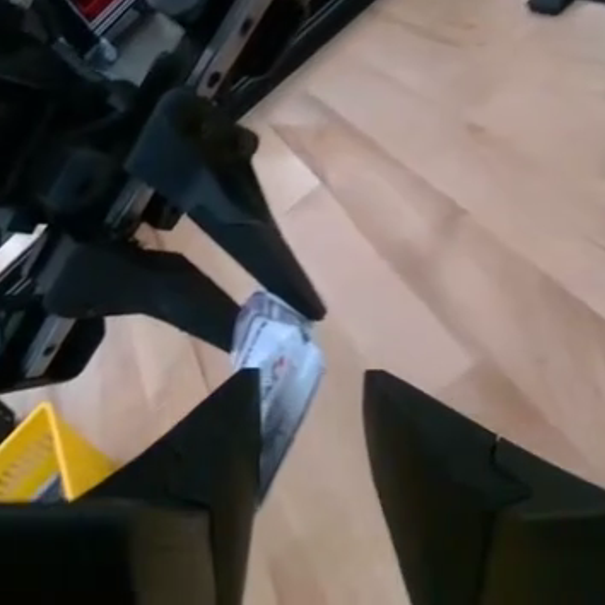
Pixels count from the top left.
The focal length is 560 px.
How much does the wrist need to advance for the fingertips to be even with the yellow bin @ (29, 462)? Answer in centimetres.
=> 20.1 cm
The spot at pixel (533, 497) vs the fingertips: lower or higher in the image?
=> lower
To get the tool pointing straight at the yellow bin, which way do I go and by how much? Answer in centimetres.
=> 16.2 cm to the left, 16.2 cm down
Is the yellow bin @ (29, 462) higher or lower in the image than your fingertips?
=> lower
